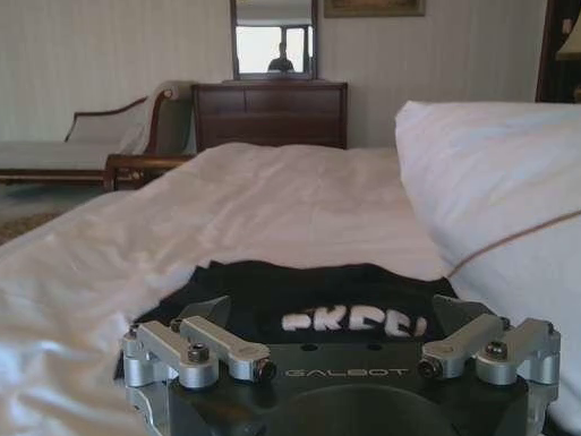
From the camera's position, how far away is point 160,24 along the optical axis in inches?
141.24

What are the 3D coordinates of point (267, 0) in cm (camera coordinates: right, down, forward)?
(-17.6, -170.3, 342.7)

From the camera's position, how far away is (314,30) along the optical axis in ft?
11.34

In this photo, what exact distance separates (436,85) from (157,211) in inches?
123.16

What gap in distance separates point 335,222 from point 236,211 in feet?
0.77

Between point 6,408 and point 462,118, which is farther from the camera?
point 462,118

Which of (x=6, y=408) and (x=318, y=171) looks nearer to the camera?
(x=6, y=408)

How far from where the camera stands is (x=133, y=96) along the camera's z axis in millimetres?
3791

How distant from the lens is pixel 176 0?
3.52m

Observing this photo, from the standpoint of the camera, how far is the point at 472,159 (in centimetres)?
52.5

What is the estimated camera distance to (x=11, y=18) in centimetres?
369.8

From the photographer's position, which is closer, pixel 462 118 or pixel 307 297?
pixel 307 297

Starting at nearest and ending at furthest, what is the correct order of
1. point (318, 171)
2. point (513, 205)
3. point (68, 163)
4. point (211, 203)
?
point (513, 205)
point (211, 203)
point (318, 171)
point (68, 163)

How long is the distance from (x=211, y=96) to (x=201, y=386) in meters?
3.32

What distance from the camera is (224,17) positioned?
3.52 meters

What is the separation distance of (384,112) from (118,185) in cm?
236.5

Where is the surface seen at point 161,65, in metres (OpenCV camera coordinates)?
(-1.068, -1.269, 3.684)

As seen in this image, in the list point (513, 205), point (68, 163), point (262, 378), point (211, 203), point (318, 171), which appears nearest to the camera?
point (262, 378)

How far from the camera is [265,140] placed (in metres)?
3.32

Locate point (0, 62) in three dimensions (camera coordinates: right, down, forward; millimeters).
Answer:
(-2466, -1323, 3821)

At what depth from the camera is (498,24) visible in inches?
131.08

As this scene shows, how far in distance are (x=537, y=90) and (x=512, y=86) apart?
0.18m

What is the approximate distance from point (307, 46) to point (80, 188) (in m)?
2.21
